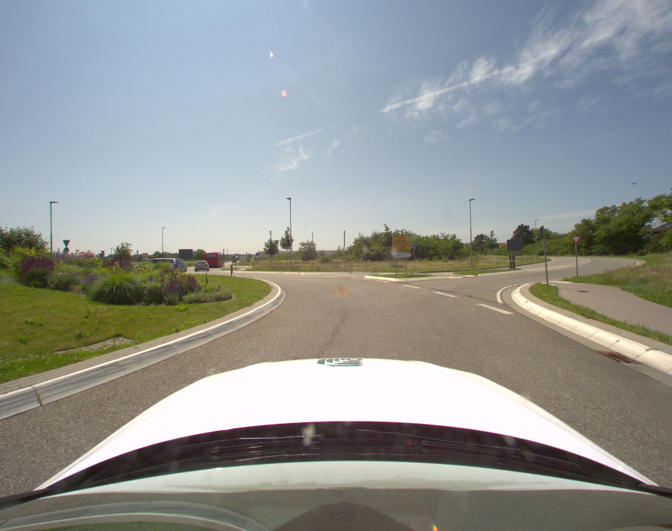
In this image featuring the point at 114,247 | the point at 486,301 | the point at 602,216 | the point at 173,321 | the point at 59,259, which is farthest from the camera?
the point at 602,216

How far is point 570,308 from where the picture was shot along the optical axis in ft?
23.6

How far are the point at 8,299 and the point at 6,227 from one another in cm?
1005

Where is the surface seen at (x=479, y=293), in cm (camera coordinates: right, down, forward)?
(587, 110, 1137)

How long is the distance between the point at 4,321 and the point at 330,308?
666 cm

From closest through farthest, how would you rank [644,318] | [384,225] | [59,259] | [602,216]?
[644,318] < [59,259] < [384,225] < [602,216]

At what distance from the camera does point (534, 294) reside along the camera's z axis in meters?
9.66

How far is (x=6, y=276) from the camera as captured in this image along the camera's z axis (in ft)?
27.6

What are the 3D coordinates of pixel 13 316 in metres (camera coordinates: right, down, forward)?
(-6.36, 0.98, 5.50)

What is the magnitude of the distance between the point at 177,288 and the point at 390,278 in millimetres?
12212

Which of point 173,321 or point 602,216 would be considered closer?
point 173,321

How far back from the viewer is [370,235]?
7825cm

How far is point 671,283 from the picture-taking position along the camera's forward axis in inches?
439

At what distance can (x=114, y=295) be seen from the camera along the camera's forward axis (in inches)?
284

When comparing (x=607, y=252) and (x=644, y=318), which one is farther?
(x=607, y=252)

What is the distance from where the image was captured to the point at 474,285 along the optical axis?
14.4m

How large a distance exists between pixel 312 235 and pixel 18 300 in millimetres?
35765

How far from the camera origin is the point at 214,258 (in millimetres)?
53996

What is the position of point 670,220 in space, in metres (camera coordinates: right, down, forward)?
(21.98, -2.94, 18.03)

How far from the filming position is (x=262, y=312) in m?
7.32

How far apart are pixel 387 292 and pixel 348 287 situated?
247 centimetres

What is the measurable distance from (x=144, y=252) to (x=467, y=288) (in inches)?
1274

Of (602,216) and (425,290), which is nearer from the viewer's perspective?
(425,290)
